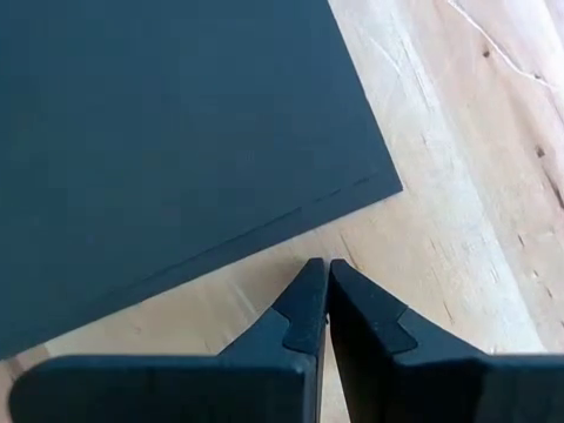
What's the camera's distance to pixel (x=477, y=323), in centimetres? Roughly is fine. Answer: 12 cm.
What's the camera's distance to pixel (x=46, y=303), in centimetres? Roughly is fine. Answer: 11 cm.
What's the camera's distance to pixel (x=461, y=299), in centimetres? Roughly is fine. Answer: 12 cm.
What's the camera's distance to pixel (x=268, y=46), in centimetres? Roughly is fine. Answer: 11 cm.
